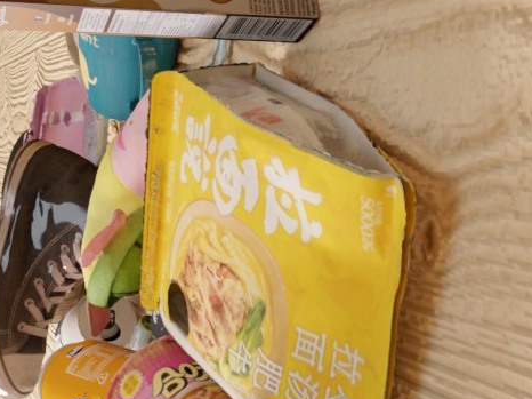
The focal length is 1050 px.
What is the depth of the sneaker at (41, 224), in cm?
118.6
